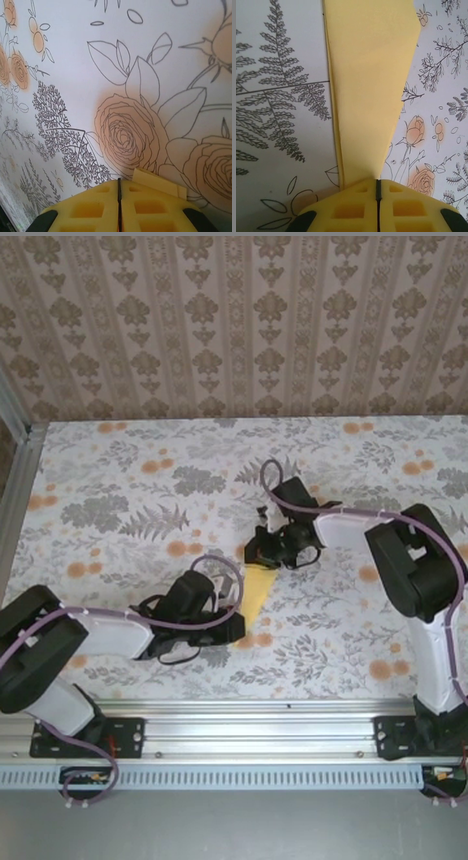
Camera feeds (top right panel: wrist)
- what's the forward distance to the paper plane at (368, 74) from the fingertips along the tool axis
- 2.0 centimeters.
